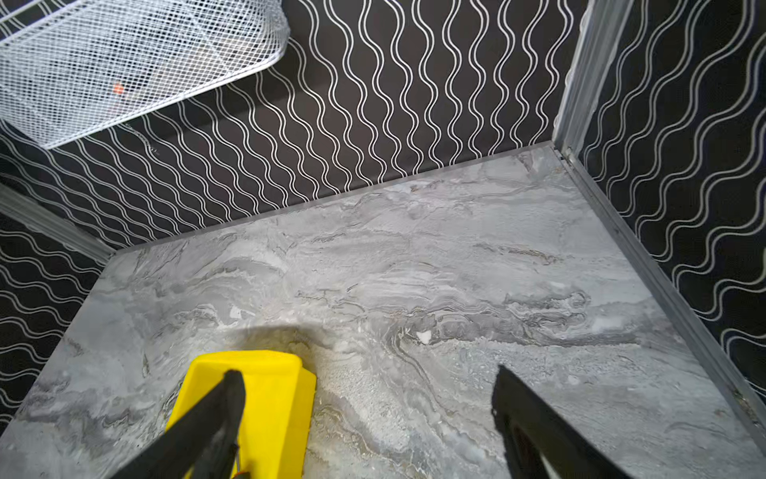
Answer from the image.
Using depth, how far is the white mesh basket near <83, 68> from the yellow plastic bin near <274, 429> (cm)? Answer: 49.5 cm
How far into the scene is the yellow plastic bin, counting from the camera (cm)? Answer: 37.5 cm
